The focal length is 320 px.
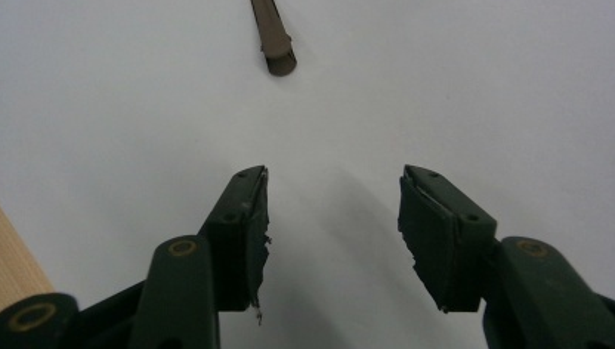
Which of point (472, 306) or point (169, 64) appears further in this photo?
point (169, 64)

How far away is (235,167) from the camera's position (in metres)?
0.147

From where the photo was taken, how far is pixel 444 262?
2.86 inches

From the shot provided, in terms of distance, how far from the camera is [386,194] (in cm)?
14.1

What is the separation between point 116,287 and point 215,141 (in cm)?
8.0

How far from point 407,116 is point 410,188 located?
6.4cm

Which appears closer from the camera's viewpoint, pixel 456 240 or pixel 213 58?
pixel 456 240

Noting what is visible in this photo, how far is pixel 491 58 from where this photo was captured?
0.476 feet

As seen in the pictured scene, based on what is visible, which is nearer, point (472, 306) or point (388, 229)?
point (472, 306)

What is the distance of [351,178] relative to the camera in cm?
14.3

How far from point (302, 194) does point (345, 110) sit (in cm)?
4.3

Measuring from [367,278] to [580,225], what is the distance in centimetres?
9.1

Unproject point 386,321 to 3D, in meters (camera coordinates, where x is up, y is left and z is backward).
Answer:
(-0.062, -0.033, -0.135)

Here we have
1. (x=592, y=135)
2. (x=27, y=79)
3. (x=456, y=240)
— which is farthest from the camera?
(x=27, y=79)

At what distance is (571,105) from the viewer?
139 millimetres

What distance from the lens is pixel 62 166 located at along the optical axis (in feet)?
0.503

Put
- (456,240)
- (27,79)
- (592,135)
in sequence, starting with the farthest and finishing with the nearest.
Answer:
(27,79) → (592,135) → (456,240)

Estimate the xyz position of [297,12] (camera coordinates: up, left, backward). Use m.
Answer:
(0.079, 0.005, -0.156)

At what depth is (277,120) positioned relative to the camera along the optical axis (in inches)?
5.86

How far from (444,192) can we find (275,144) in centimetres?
8.4

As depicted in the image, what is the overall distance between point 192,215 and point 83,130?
7.0 cm

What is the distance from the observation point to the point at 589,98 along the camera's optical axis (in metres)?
0.139

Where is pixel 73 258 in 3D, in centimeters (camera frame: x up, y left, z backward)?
(-3.9, 10.8, -14.7)
